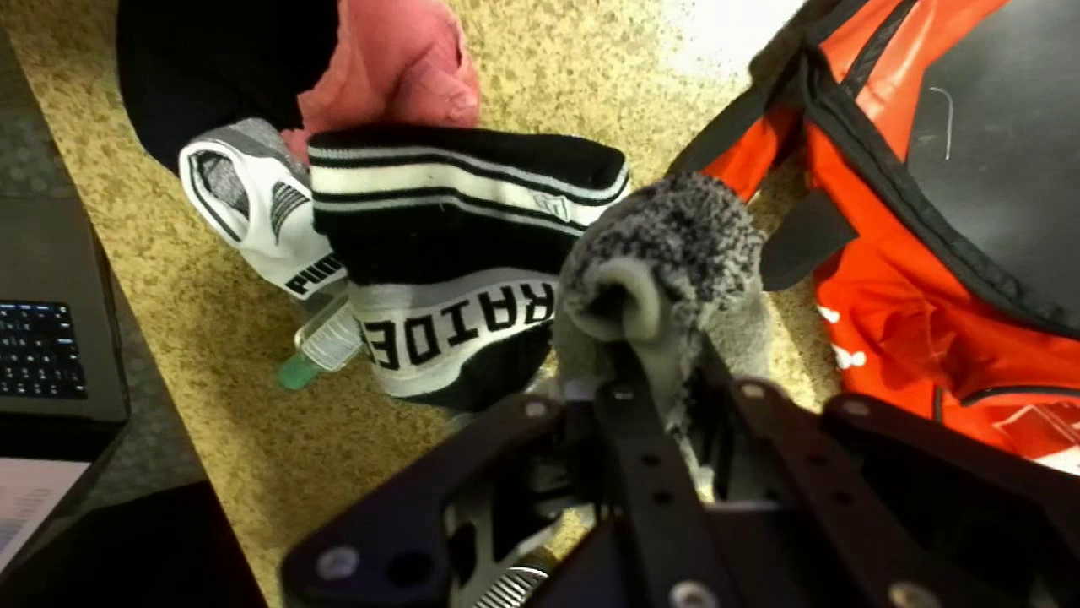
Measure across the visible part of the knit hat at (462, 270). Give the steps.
Physical size ≈ 17.6 cm
Opposite edges: (455, 408), (470, 129)
Apparent size = √((470 - 455)² + (408 - 129)²) = 279 px
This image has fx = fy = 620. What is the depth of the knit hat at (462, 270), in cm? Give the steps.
Depth = focal length × physical size / apparent size = 620 × 17.6 / 279 = 39.1 cm
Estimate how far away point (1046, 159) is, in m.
0.395
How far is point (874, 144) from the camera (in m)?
0.339
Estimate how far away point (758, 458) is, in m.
0.109
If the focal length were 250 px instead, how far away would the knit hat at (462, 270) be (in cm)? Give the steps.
Depth = focal length × physical size / apparent size = 250 × 17.6 / 279 = 15.8 cm
